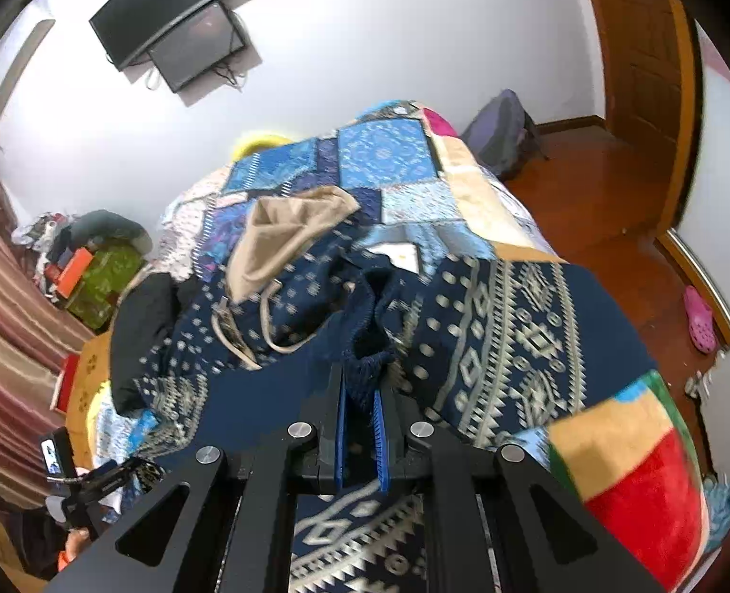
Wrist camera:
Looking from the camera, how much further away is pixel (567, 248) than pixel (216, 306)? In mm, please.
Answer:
Around 498 mm deeper.
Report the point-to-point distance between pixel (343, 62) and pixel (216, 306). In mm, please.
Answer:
Straight line: 1218 mm.
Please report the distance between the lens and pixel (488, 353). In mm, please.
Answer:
Estimated at 201 mm.
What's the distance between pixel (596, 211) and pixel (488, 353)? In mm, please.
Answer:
Around 1187 mm, point to point.
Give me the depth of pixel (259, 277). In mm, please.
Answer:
Its depth is about 313 mm.
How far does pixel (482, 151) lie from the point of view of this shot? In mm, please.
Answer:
1118 mm.
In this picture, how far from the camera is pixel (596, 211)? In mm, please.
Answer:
It's about 903 mm away.
